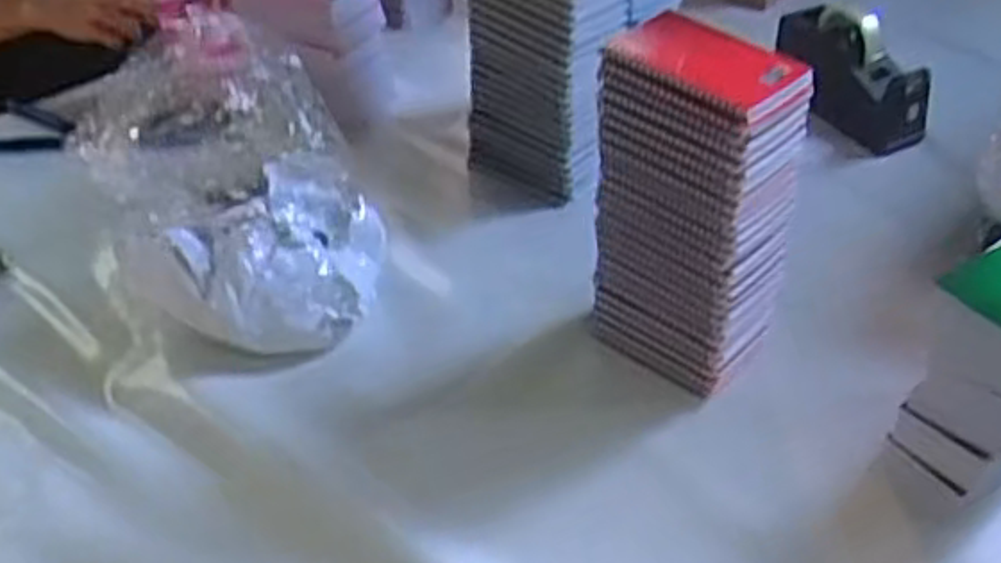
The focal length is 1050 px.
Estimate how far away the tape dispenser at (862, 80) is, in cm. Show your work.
Edges: (792, 11), (920, 141)
Real span ~ 20.8 cm
Apparent span = sqrt((920 - 792)**2 + (141 - 11)**2) = 182 px
Distance from the camera = focal length * real span / apparent span = 1050 * 20.8 / 182 = 120.0 cm
